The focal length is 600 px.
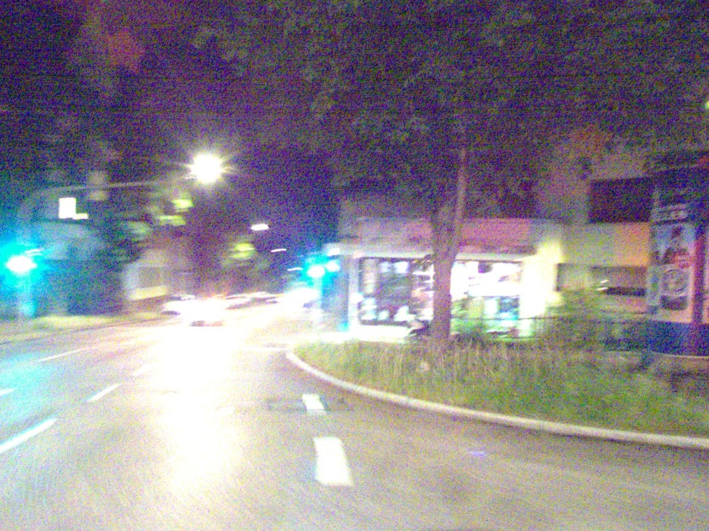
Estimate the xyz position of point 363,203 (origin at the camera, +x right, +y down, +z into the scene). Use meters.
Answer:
(0.40, -3.14, 31.61)

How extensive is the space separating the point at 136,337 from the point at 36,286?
1070 cm

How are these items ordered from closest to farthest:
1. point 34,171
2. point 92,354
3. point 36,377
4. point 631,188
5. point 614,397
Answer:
point 614,397 < point 36,377 < point 92,354 < point 631,188 < point 34,171

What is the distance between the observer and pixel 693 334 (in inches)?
462

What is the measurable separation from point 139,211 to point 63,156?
18.4ft

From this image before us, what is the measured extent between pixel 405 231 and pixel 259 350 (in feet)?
19.3

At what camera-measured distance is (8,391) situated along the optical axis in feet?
29.9

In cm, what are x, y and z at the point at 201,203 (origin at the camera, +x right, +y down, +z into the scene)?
(-1591, -622, 6180)

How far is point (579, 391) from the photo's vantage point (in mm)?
6994

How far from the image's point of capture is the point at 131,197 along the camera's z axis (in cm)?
3028

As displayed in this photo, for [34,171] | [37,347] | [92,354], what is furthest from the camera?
[34,171]

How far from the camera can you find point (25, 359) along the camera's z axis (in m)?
14.2

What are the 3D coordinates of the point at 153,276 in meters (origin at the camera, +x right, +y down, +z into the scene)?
(-16.47, 0.89, 48.55)

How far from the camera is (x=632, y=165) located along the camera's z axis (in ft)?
59.9

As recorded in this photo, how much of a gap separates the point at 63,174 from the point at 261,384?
2538 centimetres

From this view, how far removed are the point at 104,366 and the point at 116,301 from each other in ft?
66.4

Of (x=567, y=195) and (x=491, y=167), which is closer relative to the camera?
(x=491, y=167)

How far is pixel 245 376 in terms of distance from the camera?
11.9 meters

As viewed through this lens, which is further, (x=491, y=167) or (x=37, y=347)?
(x=37, y=347)

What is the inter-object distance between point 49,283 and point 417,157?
24.6 m

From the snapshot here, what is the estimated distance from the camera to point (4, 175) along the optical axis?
24324mm

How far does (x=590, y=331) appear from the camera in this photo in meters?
16.2

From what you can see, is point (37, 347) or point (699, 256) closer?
point (699, 256)
